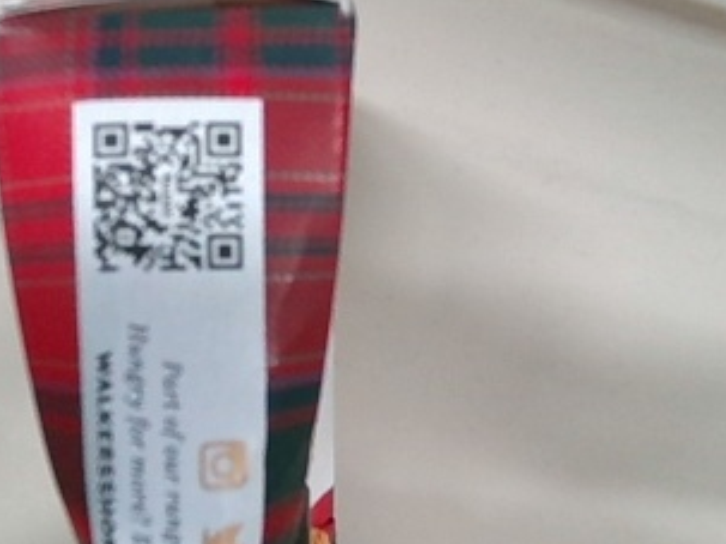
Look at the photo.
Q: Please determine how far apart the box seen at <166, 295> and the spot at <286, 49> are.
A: 0.03m.
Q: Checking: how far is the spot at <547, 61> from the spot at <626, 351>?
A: 0.07m.
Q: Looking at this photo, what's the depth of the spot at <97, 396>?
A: 0.10m.
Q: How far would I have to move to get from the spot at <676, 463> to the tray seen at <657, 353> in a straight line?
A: 0.03m.
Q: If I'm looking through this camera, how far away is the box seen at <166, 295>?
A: 0.10m.
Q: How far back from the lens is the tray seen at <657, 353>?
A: 0.24m.
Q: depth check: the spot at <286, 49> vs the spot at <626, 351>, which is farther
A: The spot at <626, 351>.
